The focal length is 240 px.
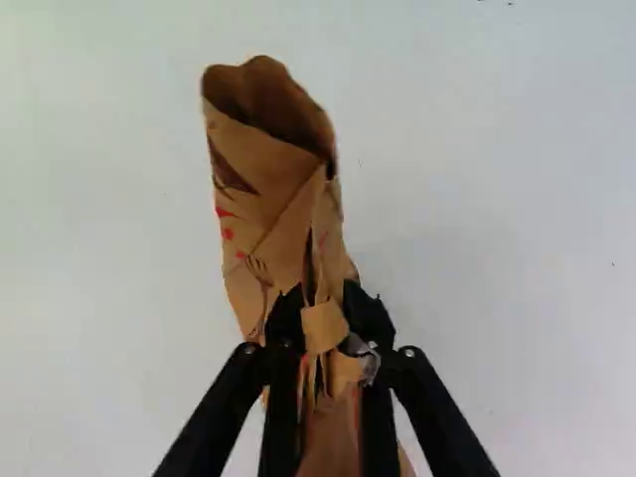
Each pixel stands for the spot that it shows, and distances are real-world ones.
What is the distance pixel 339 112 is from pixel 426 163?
0.20 meters

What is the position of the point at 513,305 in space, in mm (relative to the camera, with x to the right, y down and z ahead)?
(331, 101, 415)

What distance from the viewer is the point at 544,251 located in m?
0.43

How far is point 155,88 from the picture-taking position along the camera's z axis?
18.37 inches

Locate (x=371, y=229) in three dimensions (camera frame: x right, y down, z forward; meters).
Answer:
(0.081, -0.036, 0.431)

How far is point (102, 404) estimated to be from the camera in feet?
1.25

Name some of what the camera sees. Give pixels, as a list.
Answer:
- paper [271, 190]

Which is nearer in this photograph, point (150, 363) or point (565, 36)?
point (150, 363)

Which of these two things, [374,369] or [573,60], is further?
[573,60]

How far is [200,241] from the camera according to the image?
0.42 m

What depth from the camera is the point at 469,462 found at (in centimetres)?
7.7

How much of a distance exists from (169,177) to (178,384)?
36.6 cm

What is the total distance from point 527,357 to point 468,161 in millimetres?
368

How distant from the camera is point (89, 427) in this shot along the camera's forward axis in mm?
373

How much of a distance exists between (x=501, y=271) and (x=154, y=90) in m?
0.75

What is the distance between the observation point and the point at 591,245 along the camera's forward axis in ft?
1.42

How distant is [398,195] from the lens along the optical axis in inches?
17.34
